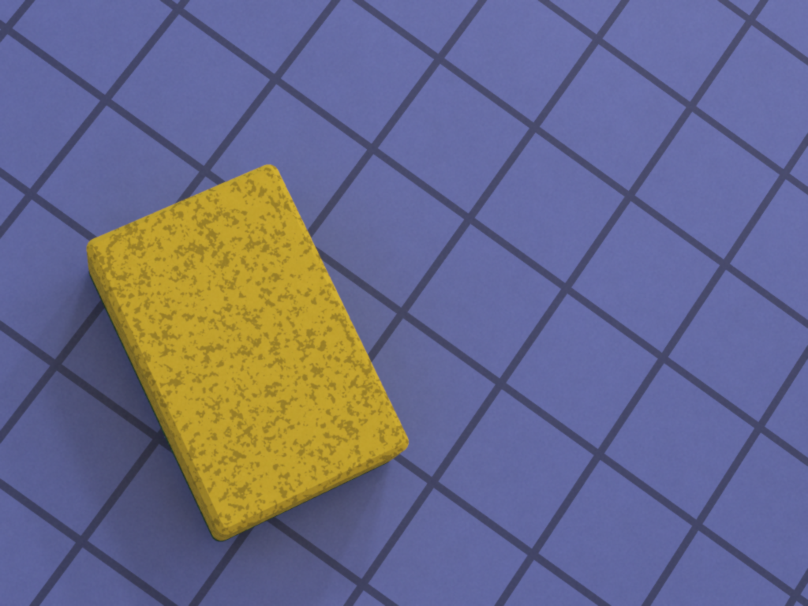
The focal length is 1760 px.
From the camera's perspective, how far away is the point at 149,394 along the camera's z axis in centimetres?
55.9

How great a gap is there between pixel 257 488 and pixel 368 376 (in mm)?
49

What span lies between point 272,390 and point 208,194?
65 millimetres

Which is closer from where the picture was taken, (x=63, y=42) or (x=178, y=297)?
(x=178, y=297)

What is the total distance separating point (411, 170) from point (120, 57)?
106 millimetres

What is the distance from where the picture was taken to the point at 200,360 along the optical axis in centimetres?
54.5

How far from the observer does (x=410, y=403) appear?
591 millimetres

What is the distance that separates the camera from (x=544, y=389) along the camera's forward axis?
599 millimetres

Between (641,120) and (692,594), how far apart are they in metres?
0.166

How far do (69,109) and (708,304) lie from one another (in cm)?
23.0

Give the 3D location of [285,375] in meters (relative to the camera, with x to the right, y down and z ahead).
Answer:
(-0.037, 0.023, 0.548)

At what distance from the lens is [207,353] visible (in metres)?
0.545

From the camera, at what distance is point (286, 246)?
55.6cm

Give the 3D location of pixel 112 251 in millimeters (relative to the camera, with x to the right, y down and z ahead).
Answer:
(-91, -16, 547)

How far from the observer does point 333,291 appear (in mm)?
556

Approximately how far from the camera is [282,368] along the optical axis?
0.548 metres

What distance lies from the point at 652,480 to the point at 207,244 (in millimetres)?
173

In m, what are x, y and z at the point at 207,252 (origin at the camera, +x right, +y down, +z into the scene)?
(-0.062, -0.016, 0.552)

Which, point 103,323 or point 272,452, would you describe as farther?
point 103,323

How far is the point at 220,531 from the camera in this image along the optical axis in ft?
1.762
